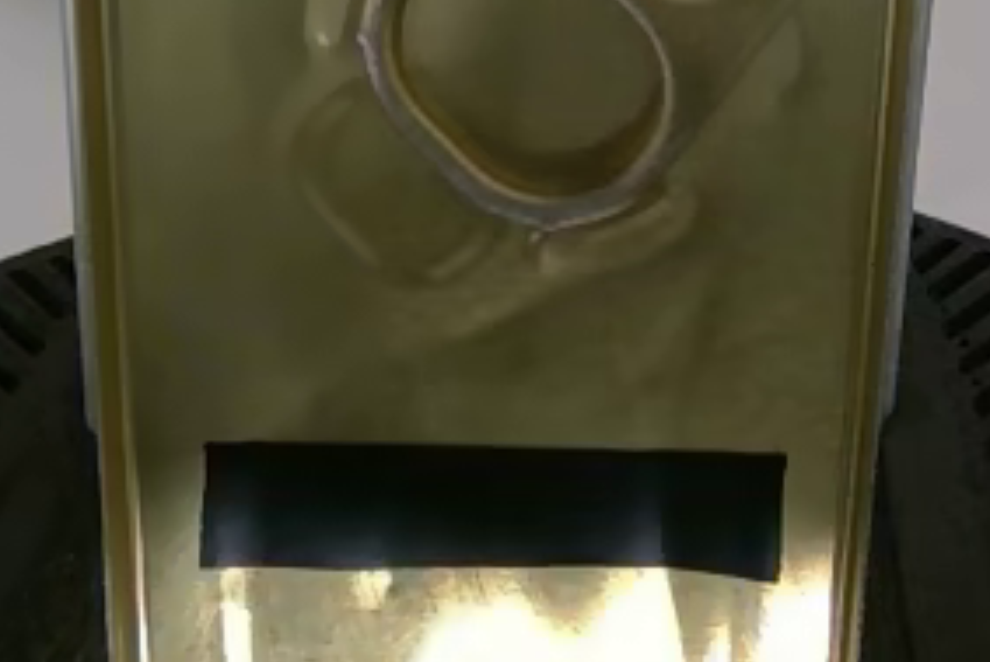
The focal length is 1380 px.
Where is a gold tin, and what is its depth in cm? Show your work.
Location: (536, 338)
Edges: (85, 327), (897, 327)
Size in pixels = 897 - 85 = 812 px
True size ≈ 5.3 cm
Distance = focal length × true size / size in pixels = 1380 × 5.3 / 812 = 9.0 cm
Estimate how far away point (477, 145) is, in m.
0.09
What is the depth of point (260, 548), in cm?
9.1
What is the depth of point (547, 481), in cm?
9.1
